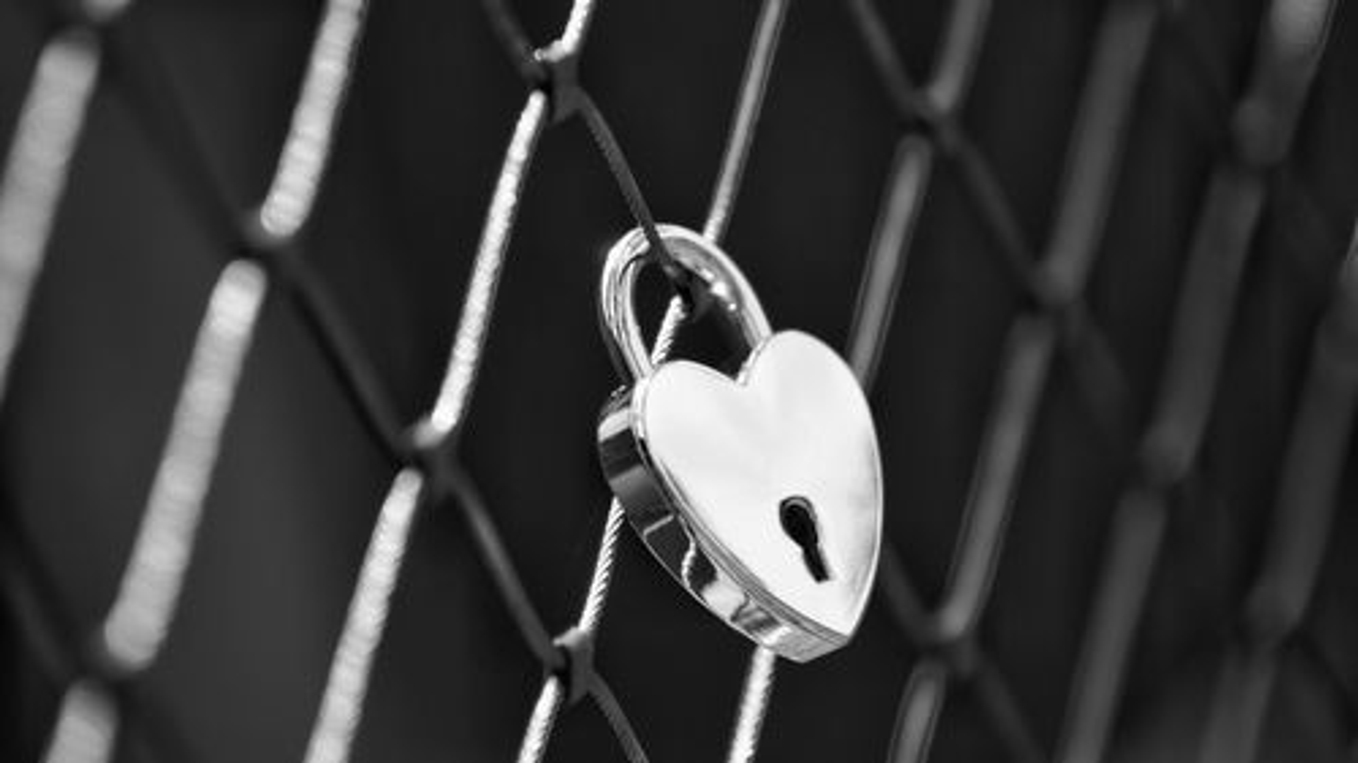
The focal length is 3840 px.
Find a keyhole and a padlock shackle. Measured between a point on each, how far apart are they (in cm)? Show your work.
Keyhole: pixel (805, 533), depth ≈ 43.4 cm
Padlock shackle: pixel (696, 264), depth ≈ 45.4 cm
Offset in the image plane ≈ 3.3 cm
Depth offset = 45.4 - 43.4 = 2.0 cm
Total distance = √(offset in the image plane² + depth offset²) = √(3.3² + 2.0²) = 3.9 cm
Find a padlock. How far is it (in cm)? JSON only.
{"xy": [745, 460], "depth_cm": 42.8}
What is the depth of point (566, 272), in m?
0.646
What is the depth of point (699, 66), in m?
0.670
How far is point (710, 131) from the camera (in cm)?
66.8
